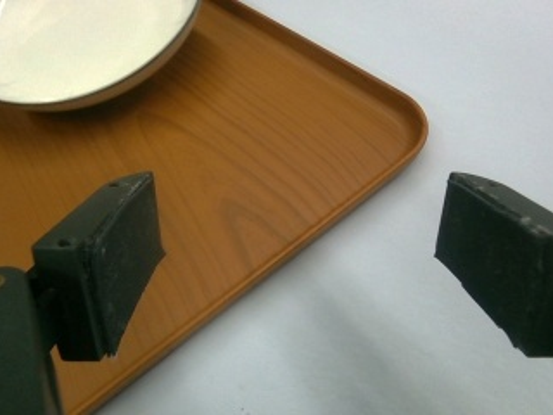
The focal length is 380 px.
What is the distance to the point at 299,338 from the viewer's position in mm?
156

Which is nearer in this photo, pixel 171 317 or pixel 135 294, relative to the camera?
pixel 135 294

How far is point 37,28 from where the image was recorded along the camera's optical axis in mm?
287

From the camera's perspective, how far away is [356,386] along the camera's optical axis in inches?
5.64

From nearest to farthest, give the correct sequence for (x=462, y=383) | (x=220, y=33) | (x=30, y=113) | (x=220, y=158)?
(x=462, y=383) < (x=220, y=158) < (x=30, y=113) < (x=220, y=33)

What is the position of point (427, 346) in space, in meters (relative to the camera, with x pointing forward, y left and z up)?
(0.148, -0.060, -0.055)

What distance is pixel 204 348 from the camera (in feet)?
0.519

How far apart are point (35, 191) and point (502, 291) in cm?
23.6

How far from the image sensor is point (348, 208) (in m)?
0.179

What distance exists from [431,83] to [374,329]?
16.3cm

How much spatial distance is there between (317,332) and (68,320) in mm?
106

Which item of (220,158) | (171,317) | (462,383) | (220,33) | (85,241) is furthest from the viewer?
(220,33)

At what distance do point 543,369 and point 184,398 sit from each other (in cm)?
13.8

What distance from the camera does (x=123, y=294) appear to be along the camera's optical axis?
8.2 centimetres

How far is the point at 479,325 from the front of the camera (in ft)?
0.495

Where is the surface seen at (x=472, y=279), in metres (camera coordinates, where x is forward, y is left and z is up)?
(0.093, -0.049, -0.018)

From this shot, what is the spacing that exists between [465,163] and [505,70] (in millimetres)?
86

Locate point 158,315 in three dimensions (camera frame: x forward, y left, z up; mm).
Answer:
(166, 52, -48)

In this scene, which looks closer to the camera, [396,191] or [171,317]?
[171,317]

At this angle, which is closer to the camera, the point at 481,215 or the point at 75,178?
the point at 481,215

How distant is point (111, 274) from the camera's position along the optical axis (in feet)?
0.252

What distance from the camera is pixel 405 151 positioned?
0.665ft

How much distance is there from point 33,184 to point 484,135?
26.1 cm
